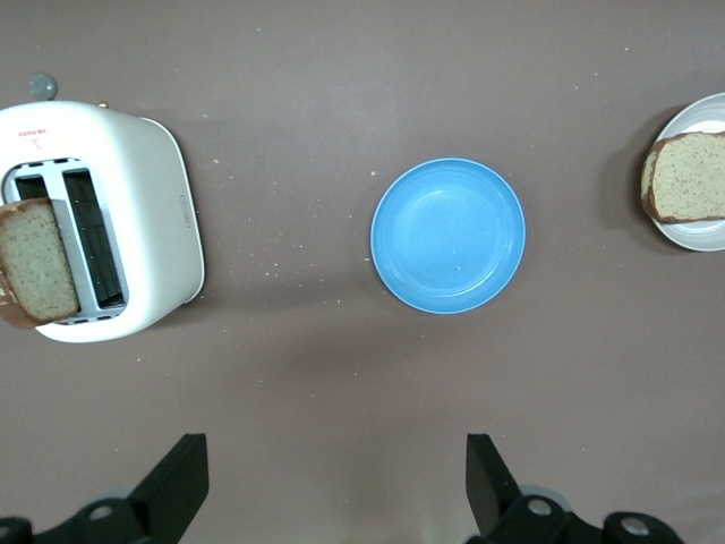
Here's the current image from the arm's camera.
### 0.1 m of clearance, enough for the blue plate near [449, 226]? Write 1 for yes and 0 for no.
0

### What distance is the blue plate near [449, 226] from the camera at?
That's 57.1 cm.

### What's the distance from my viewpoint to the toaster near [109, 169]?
Close to 38.9 cm.

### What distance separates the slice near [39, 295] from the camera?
I'd say 36.6 cm.

